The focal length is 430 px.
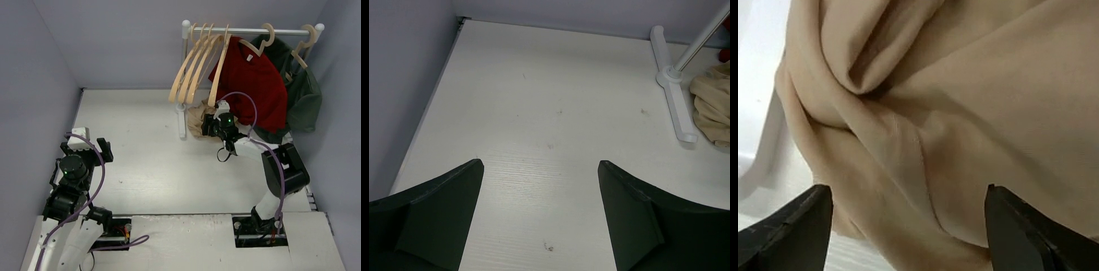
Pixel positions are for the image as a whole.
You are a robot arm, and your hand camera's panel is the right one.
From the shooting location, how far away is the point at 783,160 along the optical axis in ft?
0.801

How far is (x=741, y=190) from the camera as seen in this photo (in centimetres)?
22.5

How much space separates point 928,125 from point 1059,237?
0.075m

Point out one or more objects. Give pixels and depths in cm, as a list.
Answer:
- crumpled t-shirt (1051, 70): 14.6 cm

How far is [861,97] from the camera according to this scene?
0.161 meters

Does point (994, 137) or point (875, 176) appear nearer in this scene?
point (994, 137)

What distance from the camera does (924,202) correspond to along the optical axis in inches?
6.21

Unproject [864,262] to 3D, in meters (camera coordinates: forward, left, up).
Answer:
(0.223, 0.029, -0.066)

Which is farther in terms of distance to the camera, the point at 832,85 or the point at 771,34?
the point at 771,34

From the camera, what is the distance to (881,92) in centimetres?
16.6

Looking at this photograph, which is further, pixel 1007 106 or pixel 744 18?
pixel 744 18

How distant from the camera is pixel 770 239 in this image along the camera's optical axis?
94mm

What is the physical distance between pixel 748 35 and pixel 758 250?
190mm

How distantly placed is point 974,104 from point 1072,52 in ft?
0.121

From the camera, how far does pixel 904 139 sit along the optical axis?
0.504 ft

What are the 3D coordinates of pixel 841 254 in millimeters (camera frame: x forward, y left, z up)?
(226, 41, -63)

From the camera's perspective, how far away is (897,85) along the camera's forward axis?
16.4 centimetres
